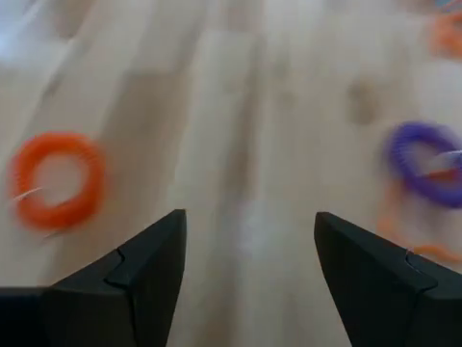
A curtain drawn sideways across the camera's view hides the purple coil located at (433,164) sooner than the orange coil located at (58,178). Was it drawn from the left or right?
Answer: Right.
Which way would a fan aimed from the orange coil located at (58,178) at the purple coil located at (433,164) push the air, left or right as seen by the camera?
Answer: Right.
